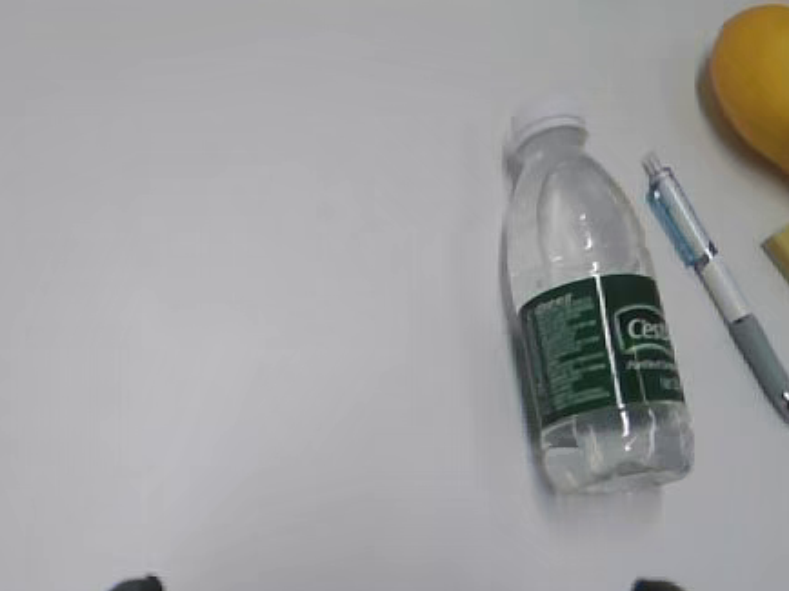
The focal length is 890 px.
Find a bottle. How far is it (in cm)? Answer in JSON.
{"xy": [602, 380], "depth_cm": 34.7}
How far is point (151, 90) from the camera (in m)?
0.412
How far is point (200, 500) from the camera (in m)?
0.360
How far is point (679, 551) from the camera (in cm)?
38.7
